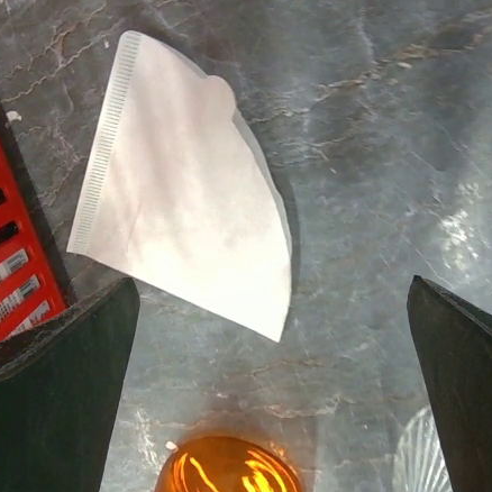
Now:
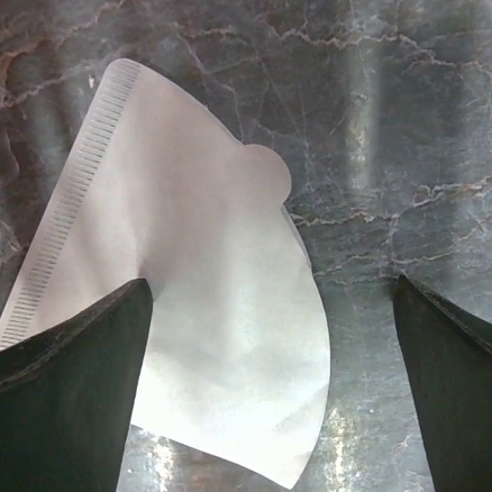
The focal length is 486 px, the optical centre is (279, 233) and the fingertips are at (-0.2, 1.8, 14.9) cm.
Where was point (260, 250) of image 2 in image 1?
[225, 153]
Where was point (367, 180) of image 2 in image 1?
[282, 86]
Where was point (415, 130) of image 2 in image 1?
[306, 46]
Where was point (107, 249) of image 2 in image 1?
[134, 160]
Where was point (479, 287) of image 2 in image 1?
[379, 159]
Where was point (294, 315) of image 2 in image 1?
[255, 204]
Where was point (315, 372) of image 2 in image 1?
[279, 250]
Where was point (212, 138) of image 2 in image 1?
[186, 75]
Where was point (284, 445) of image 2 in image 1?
[265, 302]
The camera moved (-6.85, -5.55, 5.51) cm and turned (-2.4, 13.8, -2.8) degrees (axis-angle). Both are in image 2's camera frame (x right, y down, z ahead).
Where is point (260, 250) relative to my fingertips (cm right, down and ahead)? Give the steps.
Same point in image 1: (225, 153)
Lens distortion: small
Without the rotation = (225, 153) rotated by (2.4, -13.8, 2.8) degrees = (105, 121)
Parallax in x = 105 - 260 = -155 px
Pixels from centre = 105 - 279 = -174 px
Depth = (focal length * move right - pixels from centre * move ahead) / parallax = (486 * (-6.85) - (-174) * 5.51) / (-155) = (-3329.1 - (-958.74)) / (-155) = -2370.36 / (-155) = 15.3 cm
Right of the camera = (x - centre x) * depth / focal length = (260 - 279) * 15.3 / 486 = -0.6 cm
Down from the camera = (y - centre y) * depth / focal length = (250 - 233) * 15.3 / 486 = 0.5 cm
Offset = (right, down, depth) - fingertips = (-0.6, 0.5, 15.3) - (-0.2, 1.8, 14.9) = (-0.4, -1.3, 0.4) cm
If I closed now, would that point be between the fingertips? maybe
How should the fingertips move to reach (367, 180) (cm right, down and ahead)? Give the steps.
Same point in image 1: (282, 86)
Lens distortion: small
Without the rotation = (282, 86) rotated by (2.4, -13.8, 2.8) degrees = (170, 57)
Parallax in x = 170 - 367 = -197 px
Pixels from centre = 170 - 279 = -109 px
Depth = (focal length * move right - pixels from centre * move ahead) / parallax = (486 * (-6.85) - (-109) * 5.51) / (-197) = (-3329.1 - (-600.59)) / (-197) = -2728.51 / (-197) = 13.9 cm
Right of the camera = (x - centre x) * depth / focal length = (367 - 279) * 13.9 / 486 = 2.5 cm
Down from the camera = (y - centre y) * depth / focal length = (180 - 233) * 13.9 / 486 = -1.5 cm
Offset = (right, down, depth) - fingertips = (2.5, -1.5, 13.9) - (-0.2, 1.8, 14.9) = (2.7, -3.3, -1.0) cm
If I closed now, would that point be between the fingertips? no
